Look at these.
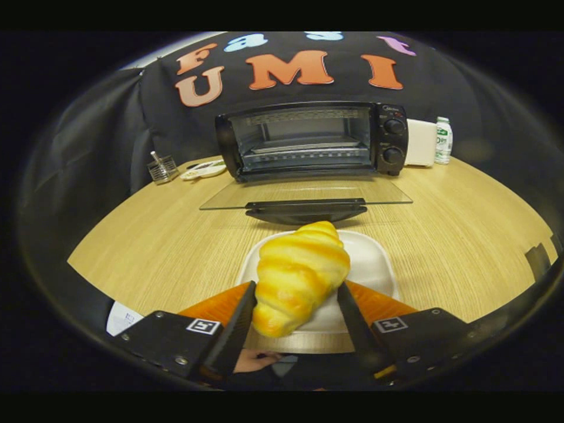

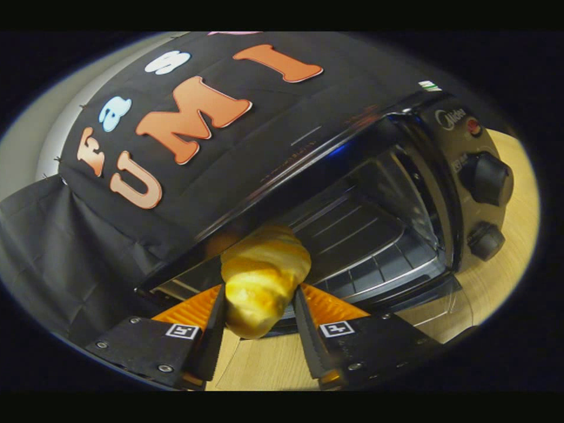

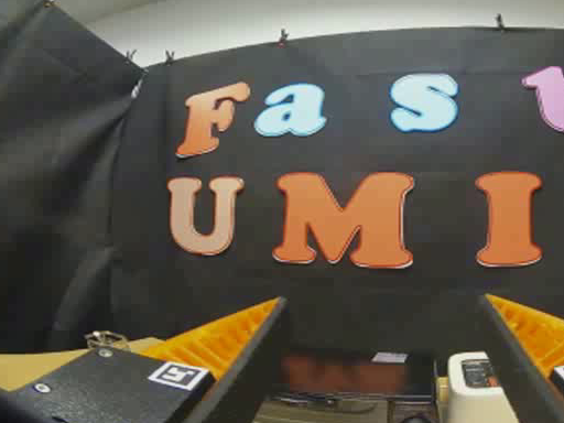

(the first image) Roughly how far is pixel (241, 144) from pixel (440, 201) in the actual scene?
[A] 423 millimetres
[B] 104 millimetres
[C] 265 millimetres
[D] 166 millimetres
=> [A] 423 millimetres
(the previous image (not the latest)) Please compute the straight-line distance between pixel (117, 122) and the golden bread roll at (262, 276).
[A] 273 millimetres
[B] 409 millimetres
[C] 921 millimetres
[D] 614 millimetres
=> [C] 921 millimetres
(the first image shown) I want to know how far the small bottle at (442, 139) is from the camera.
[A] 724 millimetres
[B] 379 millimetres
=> [B] 379 millimetres
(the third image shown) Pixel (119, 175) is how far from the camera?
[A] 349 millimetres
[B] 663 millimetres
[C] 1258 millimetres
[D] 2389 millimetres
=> [C] 1258 millimetres
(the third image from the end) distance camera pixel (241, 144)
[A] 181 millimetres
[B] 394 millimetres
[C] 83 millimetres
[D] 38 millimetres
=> [B] 394 millimetres
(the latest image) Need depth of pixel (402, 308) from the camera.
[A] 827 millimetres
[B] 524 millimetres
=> [A] 827 millimetres
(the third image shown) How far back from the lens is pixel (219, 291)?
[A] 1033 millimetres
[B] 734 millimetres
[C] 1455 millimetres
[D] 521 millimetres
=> [A] 1033 millimetres
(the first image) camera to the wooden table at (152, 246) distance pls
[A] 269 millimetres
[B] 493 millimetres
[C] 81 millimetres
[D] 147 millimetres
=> [A] 269 millimetres
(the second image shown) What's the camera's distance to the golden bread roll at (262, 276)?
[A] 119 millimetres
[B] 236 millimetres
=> [A] 119 millimetres
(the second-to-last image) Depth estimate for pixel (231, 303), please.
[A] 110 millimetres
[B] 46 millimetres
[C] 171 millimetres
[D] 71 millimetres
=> [A] 110 millimetres
